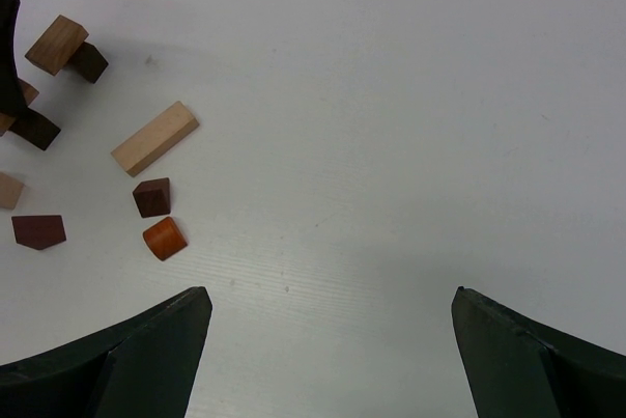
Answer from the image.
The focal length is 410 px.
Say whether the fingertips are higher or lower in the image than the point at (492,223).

lower

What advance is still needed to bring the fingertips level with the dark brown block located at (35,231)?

6.9 in

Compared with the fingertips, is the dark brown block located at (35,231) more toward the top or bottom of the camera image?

top

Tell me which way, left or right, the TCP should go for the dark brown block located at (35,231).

left

